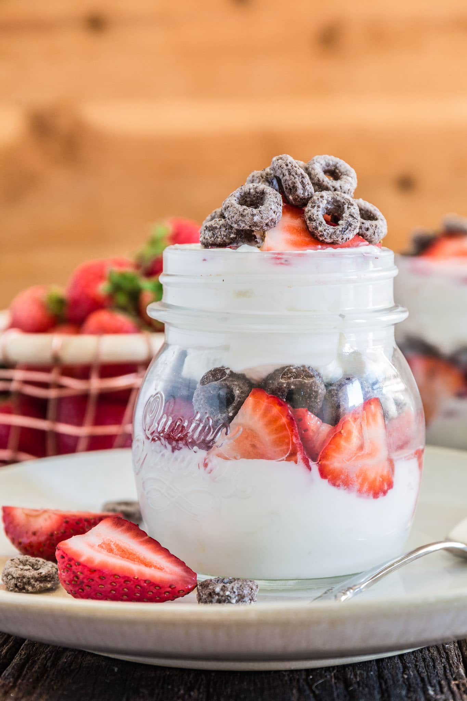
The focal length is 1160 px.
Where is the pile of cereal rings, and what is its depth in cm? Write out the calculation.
Pixel: (297, 191)
Edge pixels: (204, 221), (379, 209)
Apparent size = √((379 − 204)² + (221 − 209)²) = 175 px
Physical size ≈ 4.2 cm
Distance = focal length × physical size ÷ apparent size = 1160 × 4.2 ÷ 175 = 27.8 cm
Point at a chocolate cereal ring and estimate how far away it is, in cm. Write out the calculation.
Pixel: (227, 591)
Edge pixels: (196, 591), (257, 590)
Apparent size = √((257 − 196)² + (591 − 590)²) = 61 px
Physical size ≈ 1.3 cm
Distance = focal length × physical size ÷ apparent size = 1160 × 1.3 ÷ 61 = 24.7 cm
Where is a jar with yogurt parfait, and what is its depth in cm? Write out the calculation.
Pixel: (280, 406)
Edge pixels: (273, 161), (276, 581)
Apparent size = √((276 − 273)² + (581 − 161)²) = 420 px
Physical size ≈ 9.9 cm
Distance = focal length × physical size ÷ apparent size = 1160 × 9.9 ÷ 420 = 27.3 cm
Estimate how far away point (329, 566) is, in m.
0.28
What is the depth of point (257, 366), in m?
0.27
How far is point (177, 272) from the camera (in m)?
0.29
